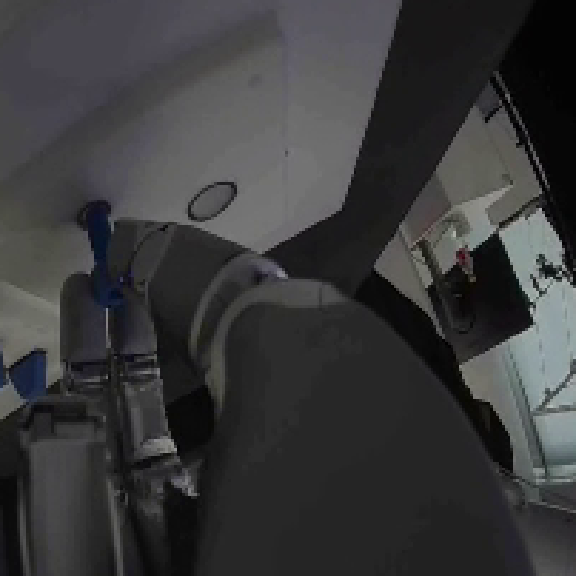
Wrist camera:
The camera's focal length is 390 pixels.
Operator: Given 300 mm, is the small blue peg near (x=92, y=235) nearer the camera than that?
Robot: Yes
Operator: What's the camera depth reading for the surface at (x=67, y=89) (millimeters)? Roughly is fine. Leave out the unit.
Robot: 81
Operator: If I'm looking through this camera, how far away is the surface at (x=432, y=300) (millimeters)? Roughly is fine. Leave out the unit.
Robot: 1792
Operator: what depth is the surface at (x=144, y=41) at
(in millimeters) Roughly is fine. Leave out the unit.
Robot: 84
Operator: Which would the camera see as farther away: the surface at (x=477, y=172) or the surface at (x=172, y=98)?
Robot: surface at (x=477, y=172)
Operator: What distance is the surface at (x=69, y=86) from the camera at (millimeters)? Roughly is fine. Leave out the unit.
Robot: 81
